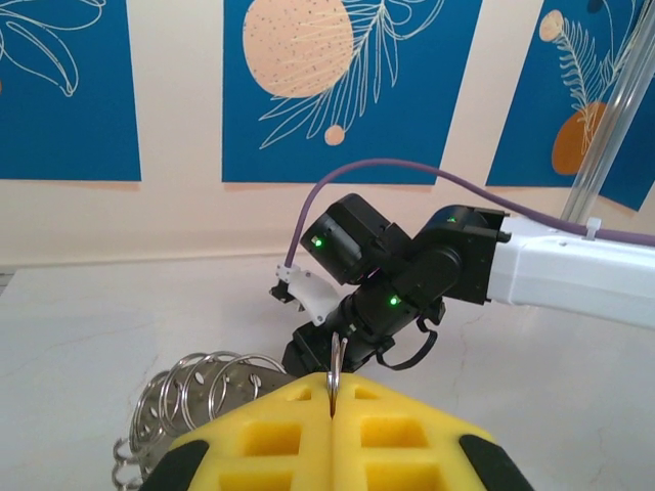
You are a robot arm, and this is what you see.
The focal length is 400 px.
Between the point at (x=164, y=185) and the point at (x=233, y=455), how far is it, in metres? Around 0.653 m
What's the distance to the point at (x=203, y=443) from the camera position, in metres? Around 0.063 m
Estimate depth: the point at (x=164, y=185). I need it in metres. Around 0.649 m
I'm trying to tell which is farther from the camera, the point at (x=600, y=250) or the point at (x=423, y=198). The point at (x=423, y=198)
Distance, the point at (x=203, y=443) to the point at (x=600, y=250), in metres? Around 0.297 m
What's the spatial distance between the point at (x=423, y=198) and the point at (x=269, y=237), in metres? Around 0.321 m
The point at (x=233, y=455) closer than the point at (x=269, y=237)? Yes
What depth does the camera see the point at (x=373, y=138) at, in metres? Around 0.723 m
